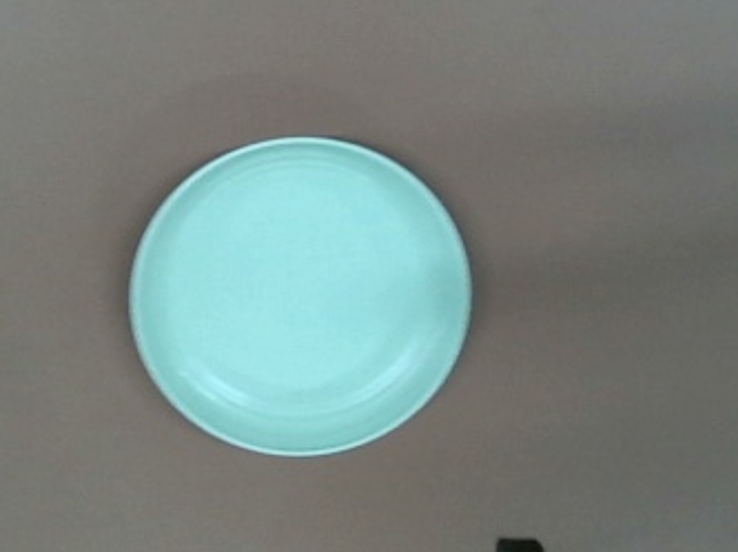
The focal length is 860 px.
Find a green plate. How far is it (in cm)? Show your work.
Location: (298, 287)
Edge pixels: (131, 297), (470, 297)
Apparent size = 470 - 131 = 339 px
Real size ≈ 19.9 cm
Depth = focal length * real size / apparent size = 860 * 19.9 / 339 = 50.5 cm
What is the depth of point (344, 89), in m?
0.496
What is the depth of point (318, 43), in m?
0.488
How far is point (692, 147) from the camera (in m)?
0.513
